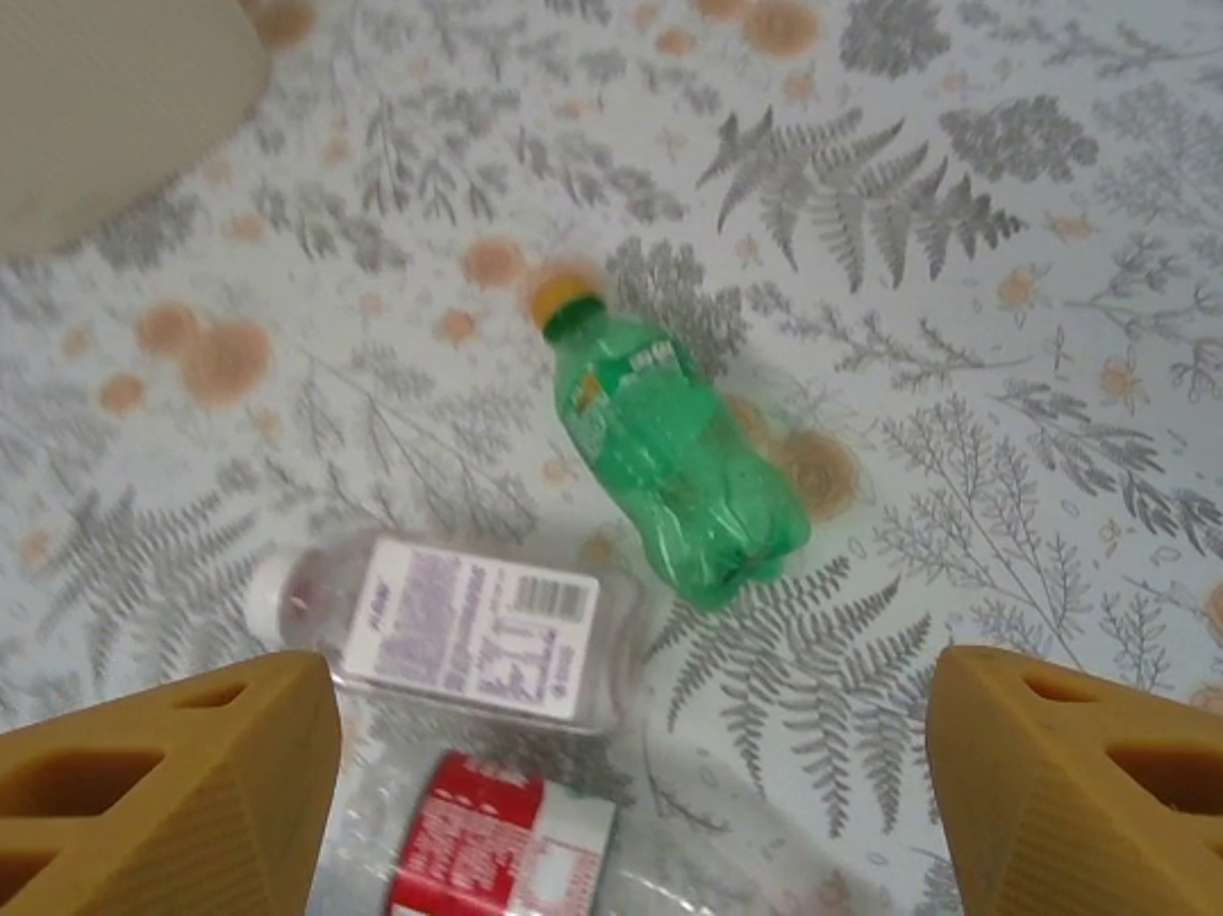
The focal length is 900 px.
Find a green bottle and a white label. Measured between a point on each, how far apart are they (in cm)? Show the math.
Green bottle: at (676, 455), depth ≈ 34.3 cm
White label: at (446, 626), depth ≈ 34.3 cm
Offset in the image plane ≈ 11.0 cm
Depth offset = 34.3 − 34.3 = 0.0 cm
Straight-line distance = √(offset in the image plane² + depth offset²) = √(11.0² + 0.0²) = 11.0 cm
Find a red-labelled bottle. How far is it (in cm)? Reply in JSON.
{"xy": [514, 844], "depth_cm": 29.0}
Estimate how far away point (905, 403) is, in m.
0.396
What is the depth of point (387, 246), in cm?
46.3
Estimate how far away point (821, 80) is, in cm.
46.8
